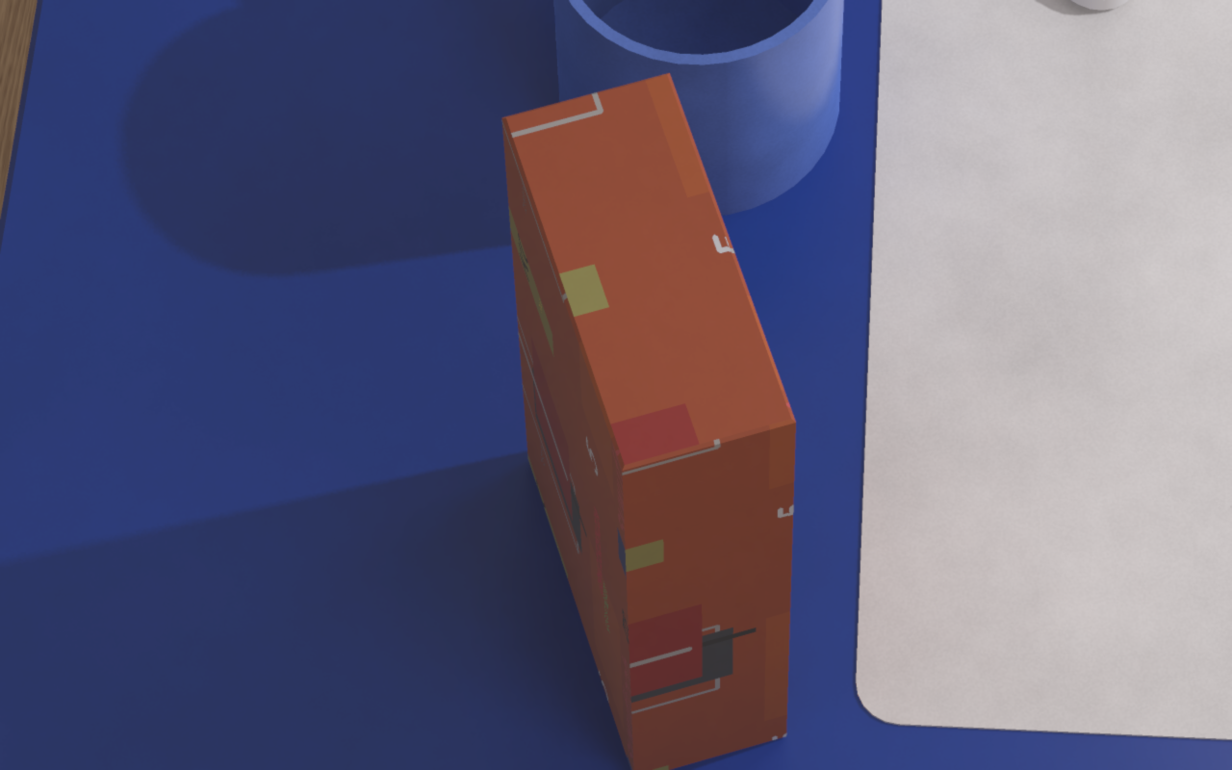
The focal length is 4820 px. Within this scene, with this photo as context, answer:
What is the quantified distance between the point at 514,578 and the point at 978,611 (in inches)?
4.63

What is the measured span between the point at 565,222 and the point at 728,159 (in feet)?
0.582

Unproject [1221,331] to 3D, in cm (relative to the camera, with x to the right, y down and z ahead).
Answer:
(15.7, -1.4, 125.1)

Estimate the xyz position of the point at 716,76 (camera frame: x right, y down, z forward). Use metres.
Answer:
(0.025, -0.077, 1.209)

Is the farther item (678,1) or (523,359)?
(678,1)

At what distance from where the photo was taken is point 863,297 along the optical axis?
4.129 feet

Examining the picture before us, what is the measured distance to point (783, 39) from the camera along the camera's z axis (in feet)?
3.959

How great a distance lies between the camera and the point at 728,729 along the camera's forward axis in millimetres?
1185

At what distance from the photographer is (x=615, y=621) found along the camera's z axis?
1139 millimetres

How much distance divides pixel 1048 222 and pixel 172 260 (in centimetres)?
23.1

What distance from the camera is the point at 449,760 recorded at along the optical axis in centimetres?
119.9

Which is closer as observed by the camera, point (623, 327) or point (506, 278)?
point (623, 327)

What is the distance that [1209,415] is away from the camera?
1.240m

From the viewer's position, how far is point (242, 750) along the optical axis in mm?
1202

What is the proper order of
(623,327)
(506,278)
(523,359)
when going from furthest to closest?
(506,278) > (523,359) > (623,327)

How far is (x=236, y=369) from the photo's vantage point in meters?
1.252

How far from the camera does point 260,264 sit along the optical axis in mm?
1267

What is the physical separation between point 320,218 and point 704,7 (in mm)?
120

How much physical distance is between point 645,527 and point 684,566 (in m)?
0.027

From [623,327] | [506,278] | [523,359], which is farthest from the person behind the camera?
[506,278]

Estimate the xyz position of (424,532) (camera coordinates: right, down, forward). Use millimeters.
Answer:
(-49, 38, 1229)

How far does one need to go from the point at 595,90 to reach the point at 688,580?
0.591ft
